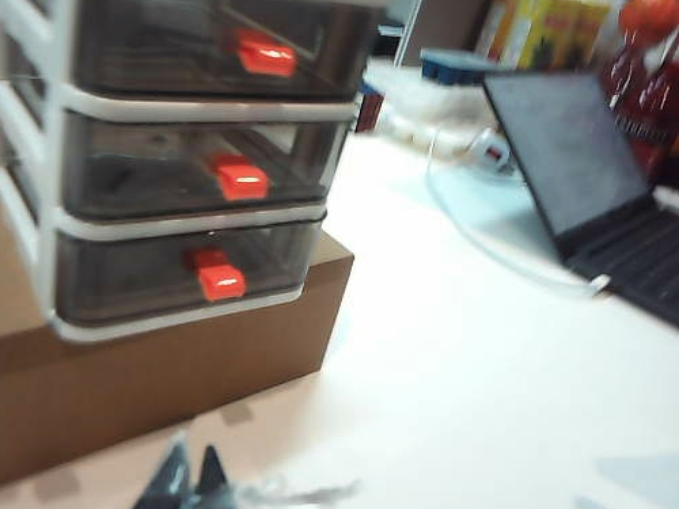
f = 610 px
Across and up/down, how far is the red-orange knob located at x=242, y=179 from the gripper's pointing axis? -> 0.2 cm right, 2.5 cm down
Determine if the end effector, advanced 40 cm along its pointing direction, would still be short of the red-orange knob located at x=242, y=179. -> no
